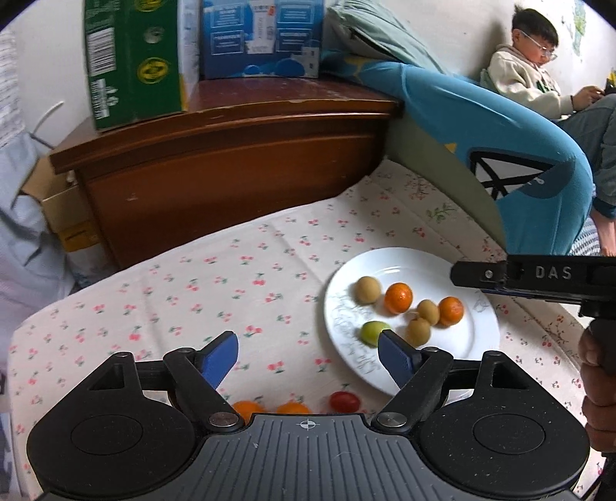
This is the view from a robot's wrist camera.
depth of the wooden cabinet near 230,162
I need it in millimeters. Approx. 348 mm.
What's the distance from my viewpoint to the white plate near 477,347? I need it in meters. Approx. 0.263 m.
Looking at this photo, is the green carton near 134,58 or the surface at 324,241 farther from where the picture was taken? The surface at 324,241.
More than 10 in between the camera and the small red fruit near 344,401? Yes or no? No.
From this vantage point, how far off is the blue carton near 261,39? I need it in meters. Approx. 0.411 m.
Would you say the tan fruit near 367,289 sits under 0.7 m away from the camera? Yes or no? Yes.
